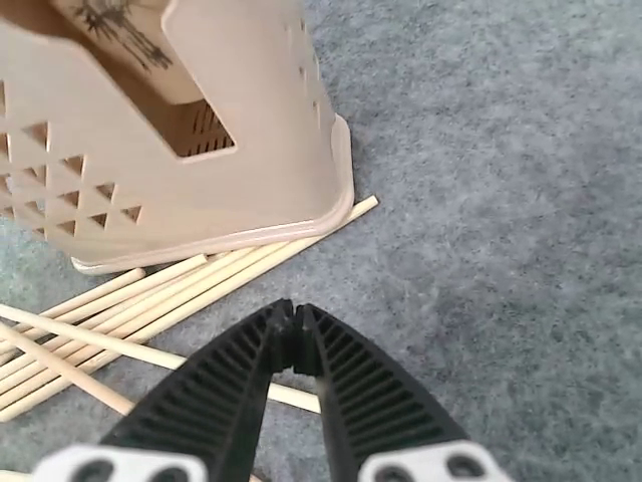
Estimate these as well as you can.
Please estimate how far the basket @ <202, 171> lies from the bench @ <482, 201>.
[A] 11.1 centimeters
[B] 6.2 centimeters
Answer: A
Give the depth of the basket @ <202, 171> relative to the camera.
[A] 24.4 centimeters
[B] 15.0 centimeters
Answer: B
How much distance separates the camera from the spot at <153, 163>?
[A] 28.7 centimeters
[B] 14.6 centimeters
Answer: B
